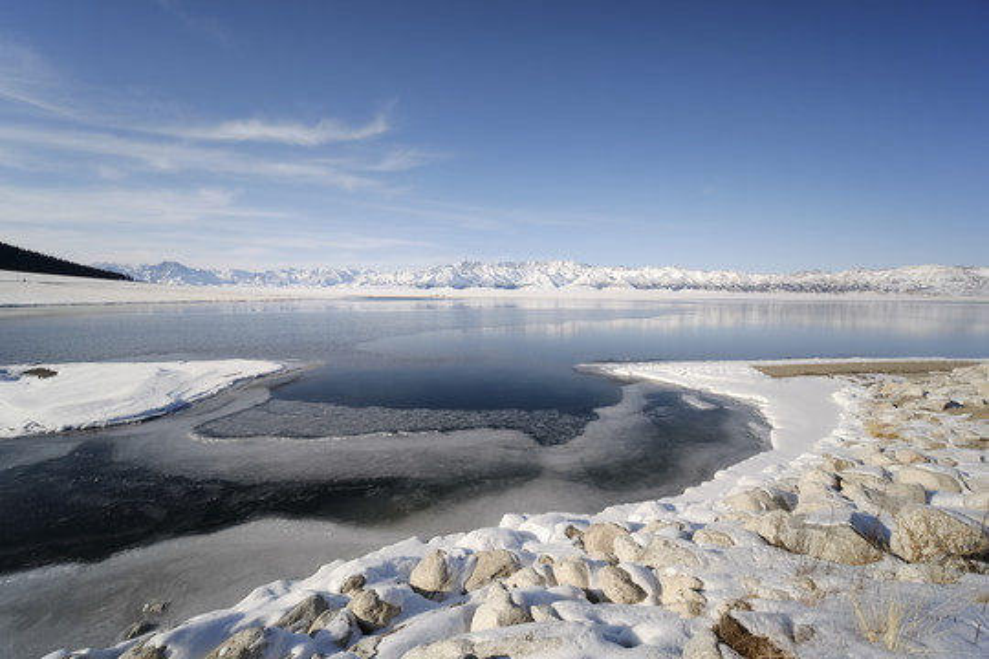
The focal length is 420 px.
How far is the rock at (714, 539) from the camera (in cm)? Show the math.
Edges: (692, 536), (735, 543)
Real size ≈ 36.9 cm
Apparent size = sqrt((735 - 692)^2 + (543 - 536)^2) = 44 px
Distance = focal length * real size / apparent size = 420 * 36.9 / 44 = 352.2 cm
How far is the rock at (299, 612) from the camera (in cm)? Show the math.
Edges: (285, 629), (323, 595)
Real size ≈ 35.5 cm
Apparent size = sqrt((323 - 285)^2 + (629 - 595)^2) = 51 px
Distance = focal length * real size / apparent size = 420 * 35.5 / 51 = 292.4 cm
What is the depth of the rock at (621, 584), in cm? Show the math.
Edges: (602, 566), (635, 604)
Real size ≈ 35.6 cm
Apparent size = sqrt((635 - 602)^2 + (604 - 566)^2) = 50 px
Distance = focal length * real size / apparent size = 420 * 35.6 / 50 = 299.0 cm
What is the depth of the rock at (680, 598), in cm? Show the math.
Edges: (660, 599), (705, 599)
Real size ≈ 30.4 cm
Apparent size = 705 - 660 = 45 px
Distance = focal length * real size / apparent size = 420 * 30.4 / 45 = 283.7 cm
